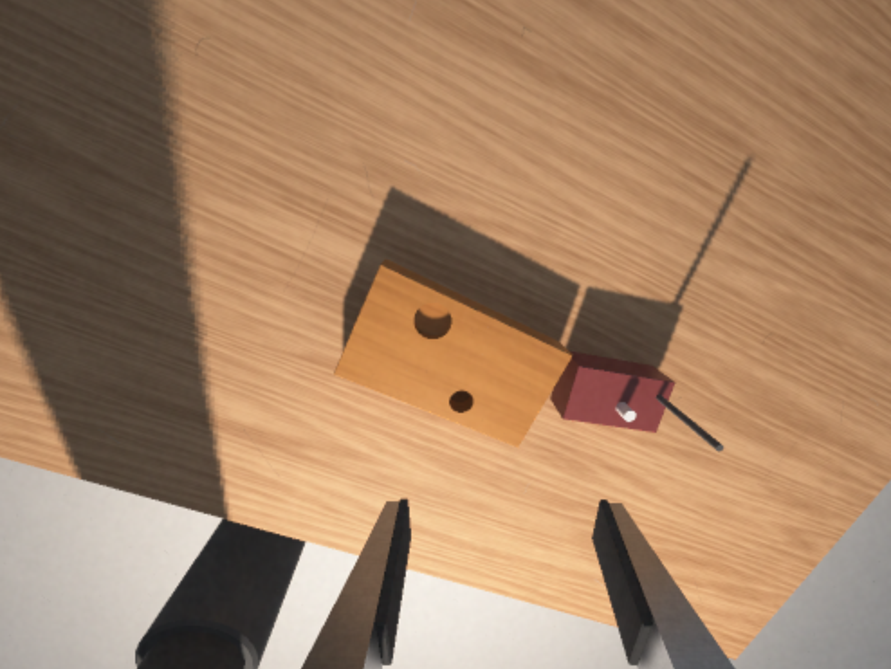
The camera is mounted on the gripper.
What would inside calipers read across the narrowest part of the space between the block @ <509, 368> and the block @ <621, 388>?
0.5 cm

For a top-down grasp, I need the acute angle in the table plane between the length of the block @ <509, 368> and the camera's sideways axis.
26°

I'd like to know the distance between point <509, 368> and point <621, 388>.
7.4 cm

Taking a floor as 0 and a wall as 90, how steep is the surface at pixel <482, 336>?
0°

